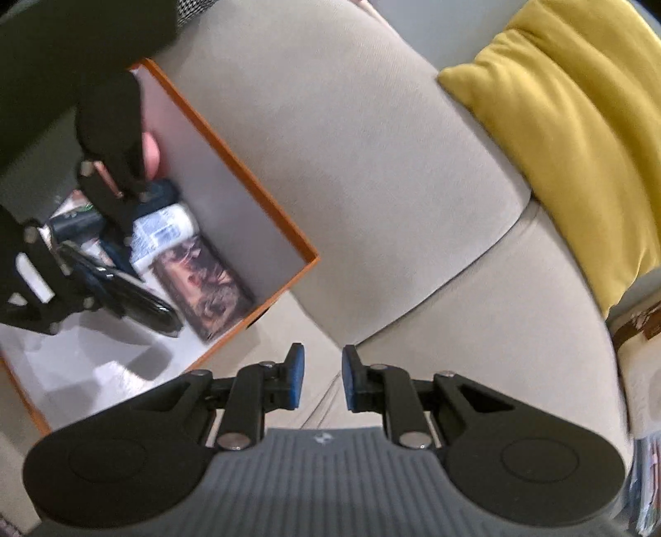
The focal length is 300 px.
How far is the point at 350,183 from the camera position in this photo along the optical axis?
1.092 feet

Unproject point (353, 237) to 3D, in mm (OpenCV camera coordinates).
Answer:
(32, -48, 349)

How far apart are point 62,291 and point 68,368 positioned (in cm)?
13.8

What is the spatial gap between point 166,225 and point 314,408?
0.740 feet

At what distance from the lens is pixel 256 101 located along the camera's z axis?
0.316 meters

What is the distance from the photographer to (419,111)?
304 millimetres

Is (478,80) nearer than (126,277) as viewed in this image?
No

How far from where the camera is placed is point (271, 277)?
0.262 m

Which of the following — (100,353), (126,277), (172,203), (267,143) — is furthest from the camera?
(267,143)

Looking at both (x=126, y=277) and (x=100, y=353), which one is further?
(x=100, y=353)

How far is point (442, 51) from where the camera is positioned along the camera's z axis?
0.371 m

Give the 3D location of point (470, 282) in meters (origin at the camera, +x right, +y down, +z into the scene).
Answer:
(0.174, 0.002, 0.348)

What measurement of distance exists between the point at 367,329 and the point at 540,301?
238 millimetres

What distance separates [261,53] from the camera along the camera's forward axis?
297 millimetres

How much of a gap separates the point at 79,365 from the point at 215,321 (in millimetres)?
119

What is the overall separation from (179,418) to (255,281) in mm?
215

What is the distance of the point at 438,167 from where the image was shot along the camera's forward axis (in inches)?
12.56

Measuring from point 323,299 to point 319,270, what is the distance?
38mm

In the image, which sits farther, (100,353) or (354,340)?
(354,340)

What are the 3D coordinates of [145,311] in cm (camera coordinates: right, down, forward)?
(-8.8, 1.5, 13.6)

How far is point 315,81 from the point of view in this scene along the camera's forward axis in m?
0.304

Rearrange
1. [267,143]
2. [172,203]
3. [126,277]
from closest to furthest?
[126,277] < [172,203] < [267,143]

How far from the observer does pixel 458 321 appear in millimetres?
361
